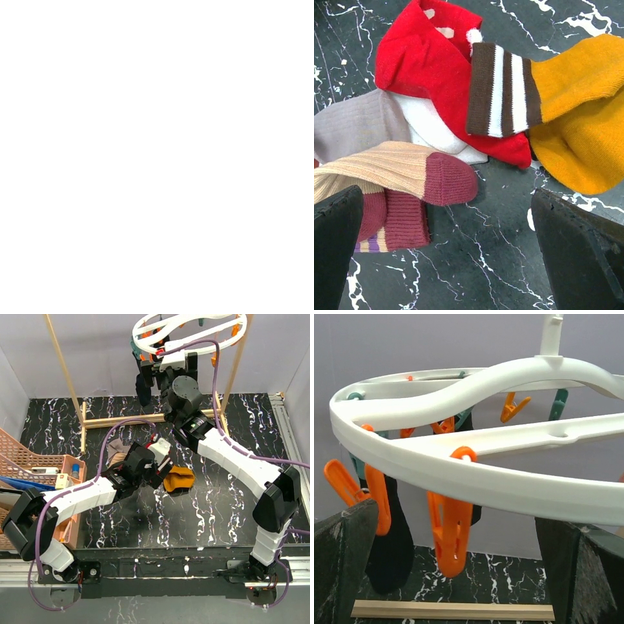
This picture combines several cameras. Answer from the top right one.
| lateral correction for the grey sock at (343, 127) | left |
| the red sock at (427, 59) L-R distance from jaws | 1.5 centimeters left |
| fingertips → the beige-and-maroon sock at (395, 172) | 6.4 centimeters |
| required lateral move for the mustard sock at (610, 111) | right |
